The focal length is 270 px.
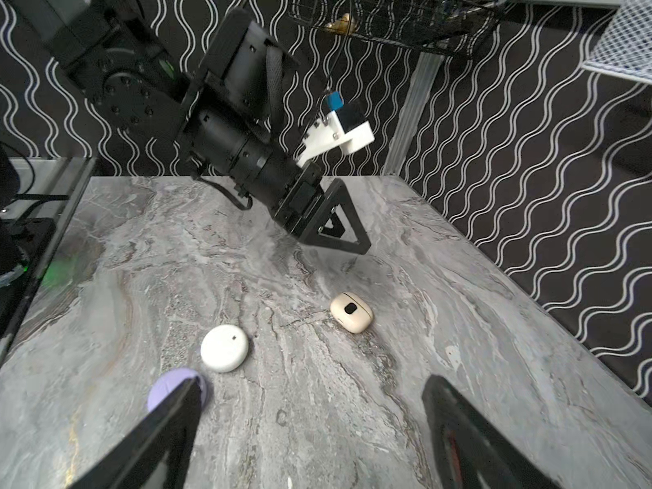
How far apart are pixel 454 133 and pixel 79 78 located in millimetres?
677

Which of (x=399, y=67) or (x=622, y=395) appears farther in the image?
(x=399, y=67)

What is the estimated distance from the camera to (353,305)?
1.195 ft

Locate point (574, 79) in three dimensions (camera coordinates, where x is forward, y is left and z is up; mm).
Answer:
(451, -397, 247)

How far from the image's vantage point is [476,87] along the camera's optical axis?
0.59m

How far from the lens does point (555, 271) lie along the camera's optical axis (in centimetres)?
49.6

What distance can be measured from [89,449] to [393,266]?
0.42 meters

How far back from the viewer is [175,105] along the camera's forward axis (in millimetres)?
215

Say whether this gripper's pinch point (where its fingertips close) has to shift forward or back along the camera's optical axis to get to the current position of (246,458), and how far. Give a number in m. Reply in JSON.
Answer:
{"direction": "forward", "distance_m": 0.147}

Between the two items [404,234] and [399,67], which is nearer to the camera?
[404,234]

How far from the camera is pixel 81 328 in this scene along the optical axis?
0.29m

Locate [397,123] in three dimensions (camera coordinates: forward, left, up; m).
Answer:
(0.755, -0.193, 0.313)

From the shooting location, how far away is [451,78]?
642 mm

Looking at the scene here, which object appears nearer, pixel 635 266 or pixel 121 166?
pixel 635 266

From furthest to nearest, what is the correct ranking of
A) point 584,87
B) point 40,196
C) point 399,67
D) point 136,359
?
point 399,67 → point 584,87 → point 40,196 → point 136,359

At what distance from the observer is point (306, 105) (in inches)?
24.59

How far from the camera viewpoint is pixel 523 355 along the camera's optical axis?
0.40 m

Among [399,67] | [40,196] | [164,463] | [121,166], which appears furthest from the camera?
[399,67]

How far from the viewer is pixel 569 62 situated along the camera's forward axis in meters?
0.46

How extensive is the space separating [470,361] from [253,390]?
27.8 cm

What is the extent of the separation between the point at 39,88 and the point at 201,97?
0.44 metres

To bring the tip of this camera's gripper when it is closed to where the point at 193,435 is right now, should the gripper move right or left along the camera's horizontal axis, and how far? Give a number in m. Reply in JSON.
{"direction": "left", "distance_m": 0.038}

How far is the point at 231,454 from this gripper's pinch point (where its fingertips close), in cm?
20.9

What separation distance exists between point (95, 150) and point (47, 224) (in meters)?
0.22

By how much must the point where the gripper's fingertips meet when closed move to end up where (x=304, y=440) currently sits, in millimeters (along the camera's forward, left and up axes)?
(168, 15, -126)

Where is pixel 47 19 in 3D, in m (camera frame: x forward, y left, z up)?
(0.172, 0.190, 0.144)

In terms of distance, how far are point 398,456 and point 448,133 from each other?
628 mm
